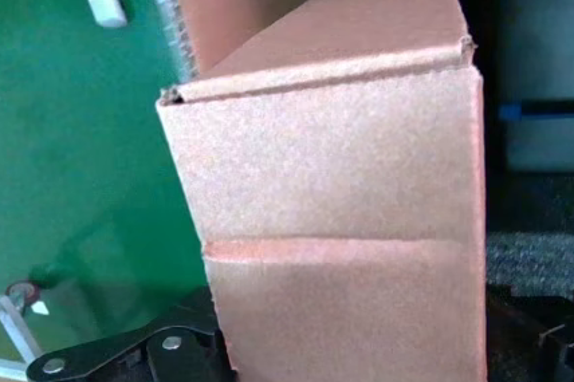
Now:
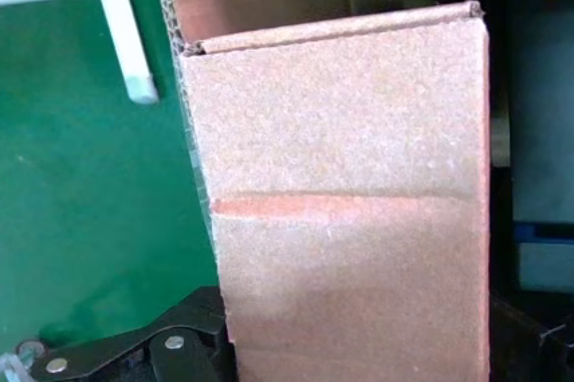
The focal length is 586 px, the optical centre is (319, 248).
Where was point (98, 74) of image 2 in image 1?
out of view
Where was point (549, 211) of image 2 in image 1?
[537, 86]
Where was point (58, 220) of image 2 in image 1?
[35, 157]
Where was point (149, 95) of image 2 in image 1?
[117, 18]
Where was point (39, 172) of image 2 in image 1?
[11, 107]
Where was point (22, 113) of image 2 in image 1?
out of view
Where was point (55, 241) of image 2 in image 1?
[35, 180]
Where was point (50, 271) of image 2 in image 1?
[32, 211]
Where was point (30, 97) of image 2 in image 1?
out of view
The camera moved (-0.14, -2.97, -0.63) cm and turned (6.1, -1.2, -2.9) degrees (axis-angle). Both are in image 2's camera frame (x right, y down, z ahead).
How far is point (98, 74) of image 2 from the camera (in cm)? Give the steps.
Match in image 1: out of view, so can't triangulate
Estimated depth ≈ 104.8 cm
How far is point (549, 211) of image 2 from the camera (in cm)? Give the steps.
Match in image 1: (537, 86)
Lens distortion: small
With the camera's turn undone = (537, 86) rotated by (-6.1, 1.2, 2.9) degrees = (552, 162)
Disparity in y = 162 − 211 = -49 px
Pixels from centre = 162 − 248 = -86 px
Depth = (focal length × move down − pixels from centre × move ahead) ÷ disparity = (586 × (-2.97) − (-86) × (-0.63)) ÷ (-49) = (-1740.42 − 54.18) ÷ (-49) = -1794.6 ÷ (-49) = 36.6 cm
